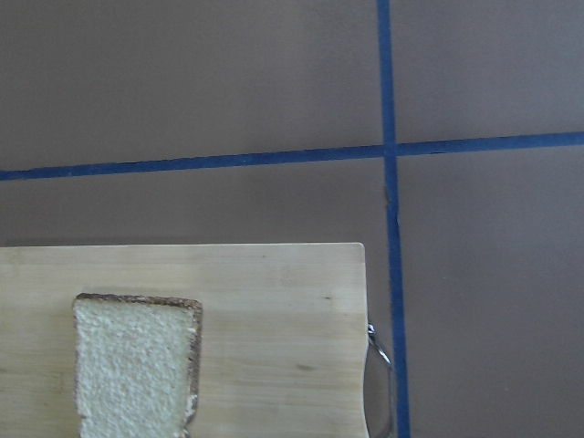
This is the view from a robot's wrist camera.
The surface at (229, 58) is 0.0 cm above the table.
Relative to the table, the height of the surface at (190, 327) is 2.3 cm.
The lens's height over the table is 35.5 cm.
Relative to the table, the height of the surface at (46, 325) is 1.5 cm.
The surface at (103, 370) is 2.0 cm above the table.
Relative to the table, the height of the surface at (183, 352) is 2.0 cm.
